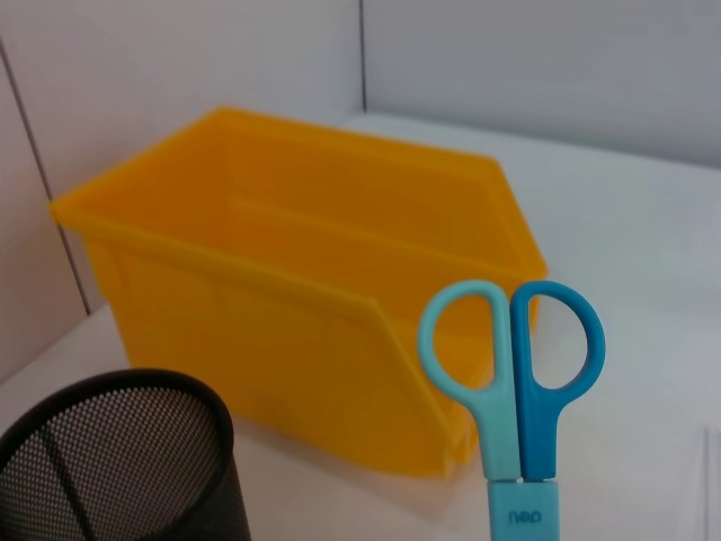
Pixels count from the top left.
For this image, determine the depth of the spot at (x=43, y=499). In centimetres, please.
From where the picture was taken, the spot at (x=43, y=499) is about 25.8 centimetres away.

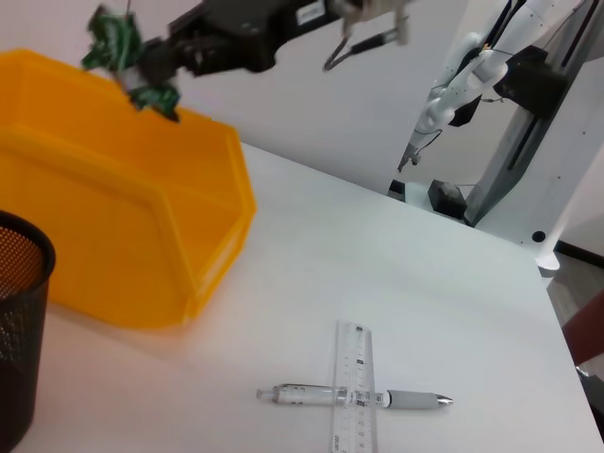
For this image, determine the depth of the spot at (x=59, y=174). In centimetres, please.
From where the picture was taken, the spot at (x=59, y=174) is about 33.7 centimetres away.

